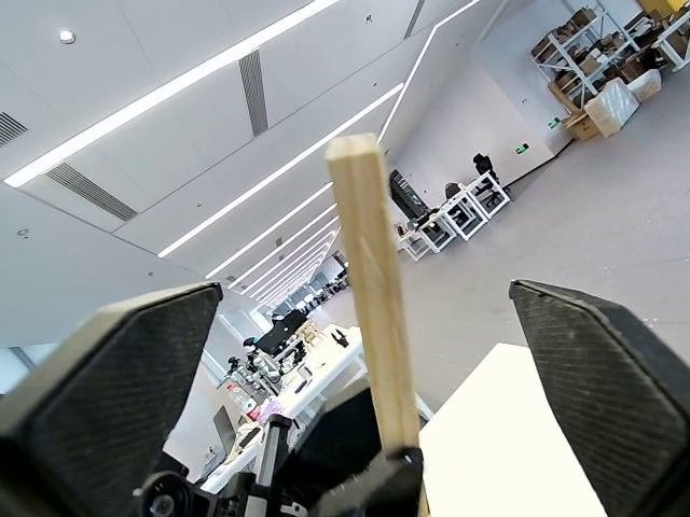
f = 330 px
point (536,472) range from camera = 458 mm.
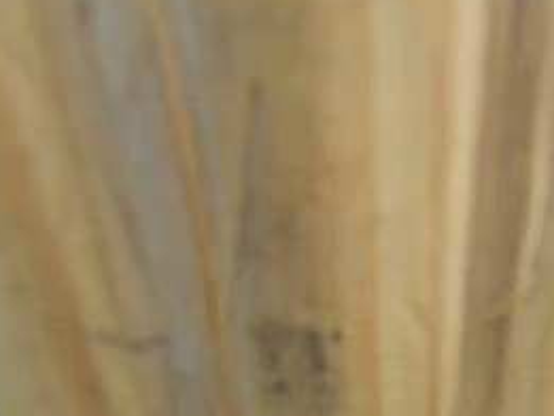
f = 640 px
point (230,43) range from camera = 41 mm.
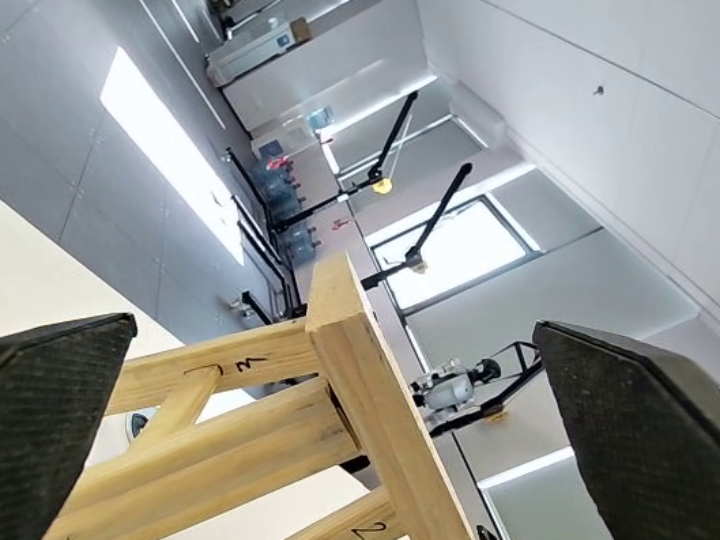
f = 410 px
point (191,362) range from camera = 223 mm.
